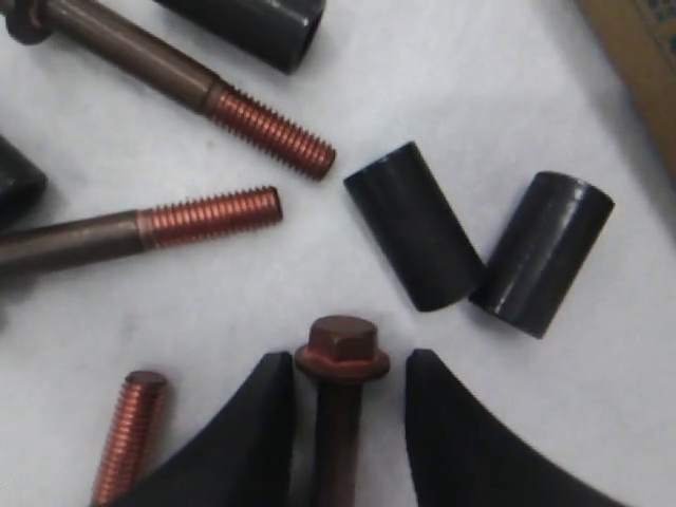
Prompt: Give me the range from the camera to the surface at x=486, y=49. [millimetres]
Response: Around 117mm.

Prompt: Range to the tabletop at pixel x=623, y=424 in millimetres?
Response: 128mm.

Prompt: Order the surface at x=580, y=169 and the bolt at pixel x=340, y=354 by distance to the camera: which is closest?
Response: The bolt at pixel x=340, y=354 is nearer.

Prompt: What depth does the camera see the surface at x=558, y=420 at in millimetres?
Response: Roughly 126mm.

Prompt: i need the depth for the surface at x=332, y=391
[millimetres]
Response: About 106mm.

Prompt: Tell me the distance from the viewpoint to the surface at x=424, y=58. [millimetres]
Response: The surface at x=424, y=58 sits about 116mm away.

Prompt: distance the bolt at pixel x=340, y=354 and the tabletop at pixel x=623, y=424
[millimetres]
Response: It comes to 79mm.

